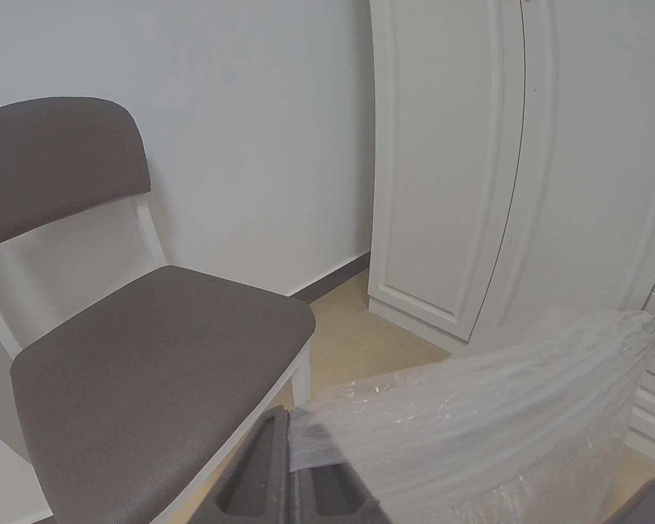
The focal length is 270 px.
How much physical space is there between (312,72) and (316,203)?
450 mm

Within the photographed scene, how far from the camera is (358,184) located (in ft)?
3.70

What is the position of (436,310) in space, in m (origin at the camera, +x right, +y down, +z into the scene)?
(0.355, 0.154, 0.836)

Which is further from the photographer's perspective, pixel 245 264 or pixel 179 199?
pixel 245 264

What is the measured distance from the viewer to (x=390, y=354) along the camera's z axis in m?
0.86

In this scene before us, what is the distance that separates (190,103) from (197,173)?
0.17 meters

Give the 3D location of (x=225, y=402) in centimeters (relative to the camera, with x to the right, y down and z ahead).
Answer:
(-9.6, 13.7, 22.6)

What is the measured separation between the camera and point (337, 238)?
3.699 feet

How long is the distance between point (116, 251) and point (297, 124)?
639 mm

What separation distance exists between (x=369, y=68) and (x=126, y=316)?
117.1cm

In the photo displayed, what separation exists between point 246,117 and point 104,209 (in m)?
0.44

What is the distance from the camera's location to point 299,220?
92.9 cm

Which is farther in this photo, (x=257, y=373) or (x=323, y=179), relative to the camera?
(x=323, y=179)

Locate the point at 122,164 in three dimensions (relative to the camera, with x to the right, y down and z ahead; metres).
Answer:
(-0.363, -0.185, 0.382)

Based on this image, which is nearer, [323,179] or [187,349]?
[187,349]

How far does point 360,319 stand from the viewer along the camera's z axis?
1030 millimetres

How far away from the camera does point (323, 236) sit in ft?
3.47

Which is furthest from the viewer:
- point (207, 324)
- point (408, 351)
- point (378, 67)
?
point (408, 351)

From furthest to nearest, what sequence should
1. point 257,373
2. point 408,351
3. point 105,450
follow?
point 408,351 > point 257,373 > point 105,450

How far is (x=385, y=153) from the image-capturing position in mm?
765

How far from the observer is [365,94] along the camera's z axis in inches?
38.69

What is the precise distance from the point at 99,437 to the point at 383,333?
0.90 meters

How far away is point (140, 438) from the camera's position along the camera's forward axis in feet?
0.56
